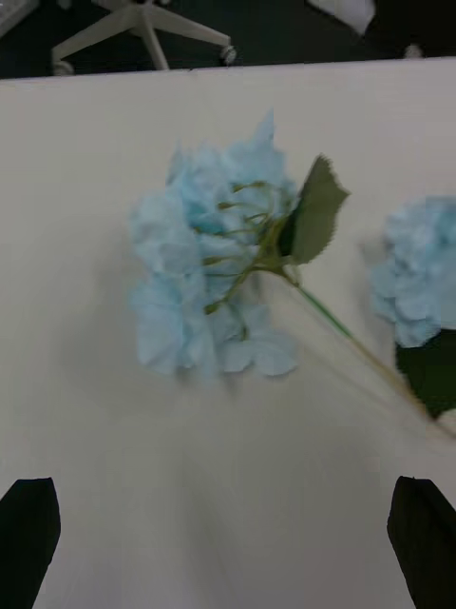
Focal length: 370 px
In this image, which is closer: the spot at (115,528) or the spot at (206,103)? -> The spot at (115,528)
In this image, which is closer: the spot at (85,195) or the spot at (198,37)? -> The spot at (85,195)
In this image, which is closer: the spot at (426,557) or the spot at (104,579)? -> The spot at (426,557)
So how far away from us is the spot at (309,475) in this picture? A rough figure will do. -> 24 cm
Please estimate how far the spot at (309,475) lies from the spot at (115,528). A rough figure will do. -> 12 cm
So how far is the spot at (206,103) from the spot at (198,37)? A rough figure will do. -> 134 cm
